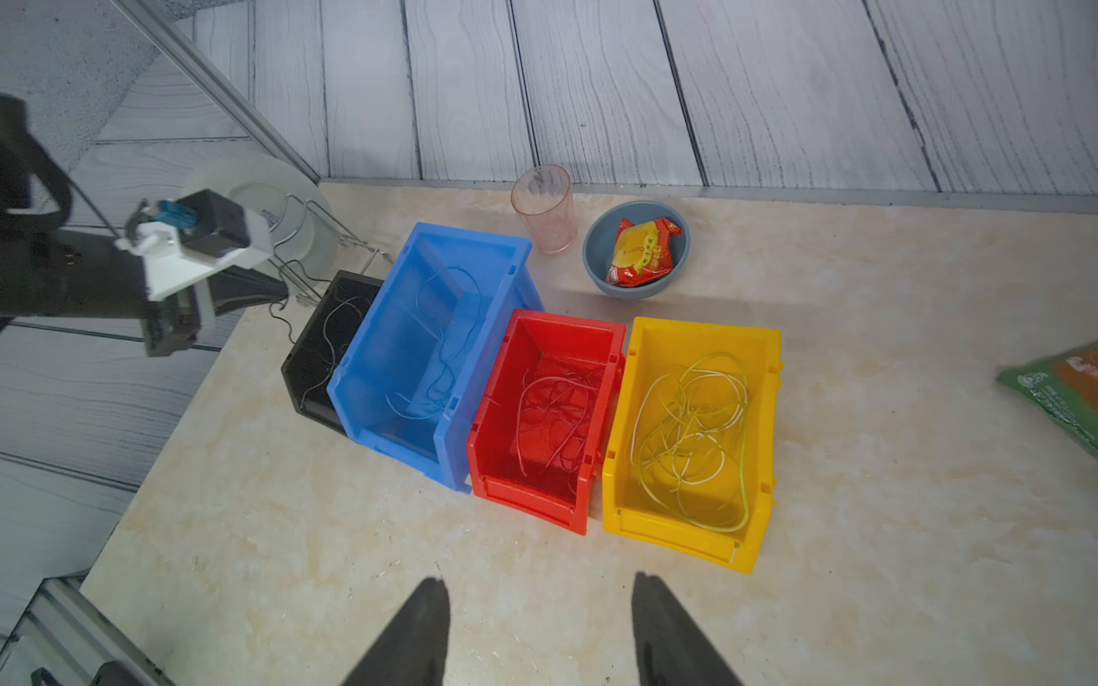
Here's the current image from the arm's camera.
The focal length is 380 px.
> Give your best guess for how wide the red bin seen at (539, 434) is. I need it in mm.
122 millimetres
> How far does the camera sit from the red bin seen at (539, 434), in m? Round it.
0.42 metres
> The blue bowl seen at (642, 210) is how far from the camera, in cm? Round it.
45 centimetres
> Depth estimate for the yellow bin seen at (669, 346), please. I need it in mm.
362 millimetres
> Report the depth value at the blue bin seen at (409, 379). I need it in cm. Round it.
47 centimetres
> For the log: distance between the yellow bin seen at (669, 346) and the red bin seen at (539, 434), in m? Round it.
0.16 metres
